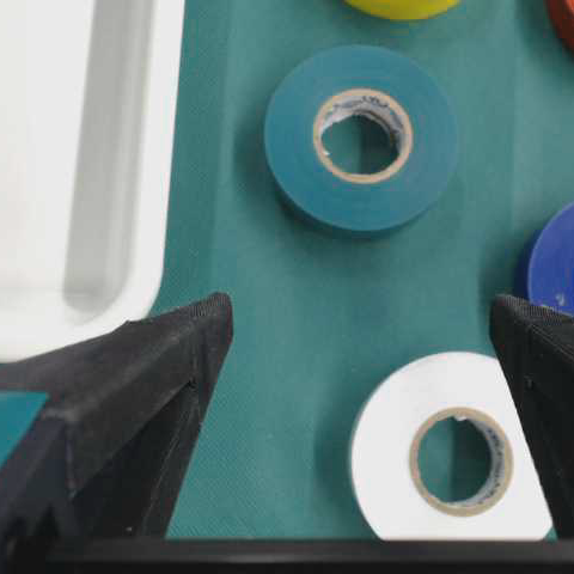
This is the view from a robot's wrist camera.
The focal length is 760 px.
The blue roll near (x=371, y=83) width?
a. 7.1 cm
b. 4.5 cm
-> a
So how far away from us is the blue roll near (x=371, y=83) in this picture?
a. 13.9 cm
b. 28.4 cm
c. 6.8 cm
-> b
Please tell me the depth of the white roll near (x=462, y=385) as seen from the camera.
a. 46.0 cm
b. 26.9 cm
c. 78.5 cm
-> b
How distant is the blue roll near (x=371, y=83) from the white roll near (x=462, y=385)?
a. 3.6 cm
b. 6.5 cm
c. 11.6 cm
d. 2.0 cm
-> c
